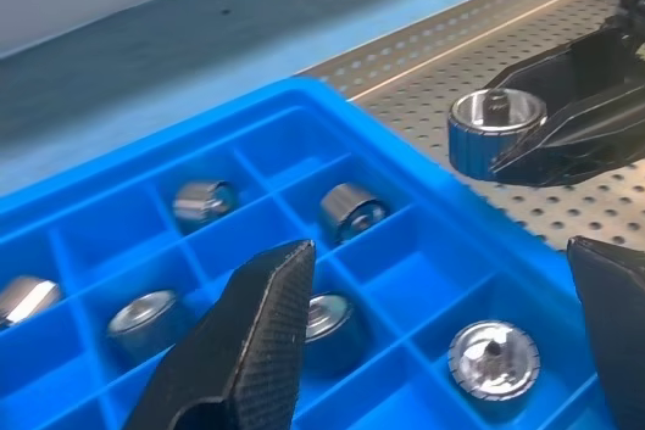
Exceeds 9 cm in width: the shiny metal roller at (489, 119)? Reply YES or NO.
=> NO.
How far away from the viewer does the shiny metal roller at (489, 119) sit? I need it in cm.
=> 16.7
